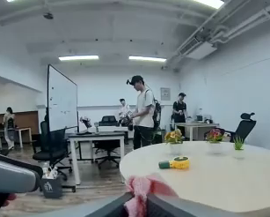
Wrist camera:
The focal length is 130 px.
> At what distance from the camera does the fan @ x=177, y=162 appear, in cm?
55.7 cm
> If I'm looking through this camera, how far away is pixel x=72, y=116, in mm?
2647 mm
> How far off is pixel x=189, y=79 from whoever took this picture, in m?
5.314 m
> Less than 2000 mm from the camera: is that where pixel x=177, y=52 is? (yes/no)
No
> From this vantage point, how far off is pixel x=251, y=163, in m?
0.498 m
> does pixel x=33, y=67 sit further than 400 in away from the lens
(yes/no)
No
